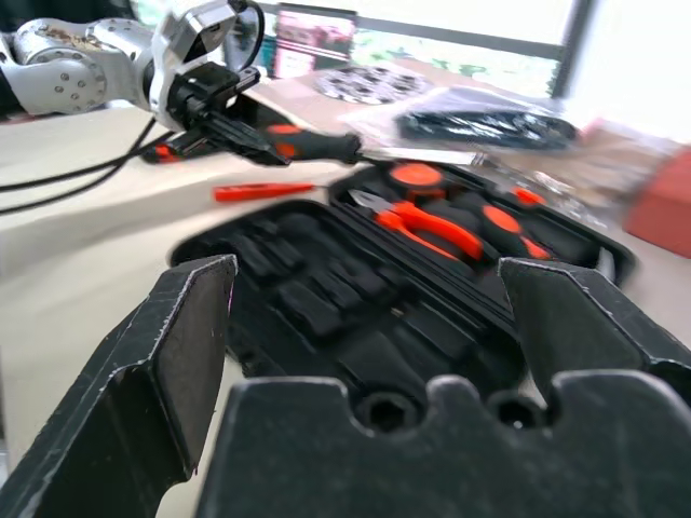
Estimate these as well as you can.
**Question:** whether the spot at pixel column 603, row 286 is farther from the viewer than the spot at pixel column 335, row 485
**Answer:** yes

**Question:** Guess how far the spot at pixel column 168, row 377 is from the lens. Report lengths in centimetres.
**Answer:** Roughly 6.2 cm.

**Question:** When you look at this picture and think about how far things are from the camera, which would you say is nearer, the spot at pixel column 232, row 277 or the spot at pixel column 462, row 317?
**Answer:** The spot at pixel column 232, row 277 is nearer the lens.

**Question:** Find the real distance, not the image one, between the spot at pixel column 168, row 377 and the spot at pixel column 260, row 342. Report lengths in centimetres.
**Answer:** Just about 21.6 cm.

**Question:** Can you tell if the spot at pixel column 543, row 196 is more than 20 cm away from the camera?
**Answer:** yes

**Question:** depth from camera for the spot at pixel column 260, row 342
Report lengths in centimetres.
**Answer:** Estimated at 27.3 cm.

